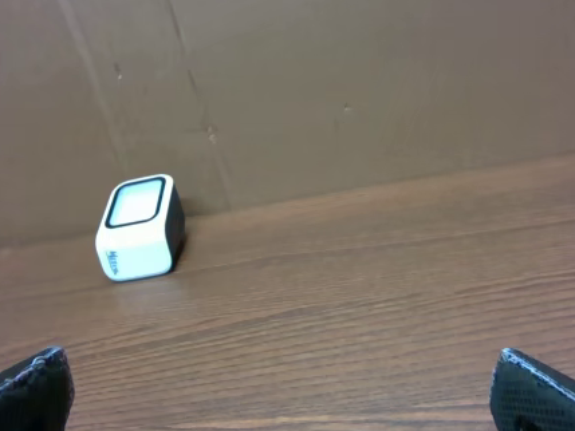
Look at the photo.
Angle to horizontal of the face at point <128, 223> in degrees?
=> 18
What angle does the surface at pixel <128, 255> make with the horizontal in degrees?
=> 87
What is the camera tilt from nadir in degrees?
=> 64
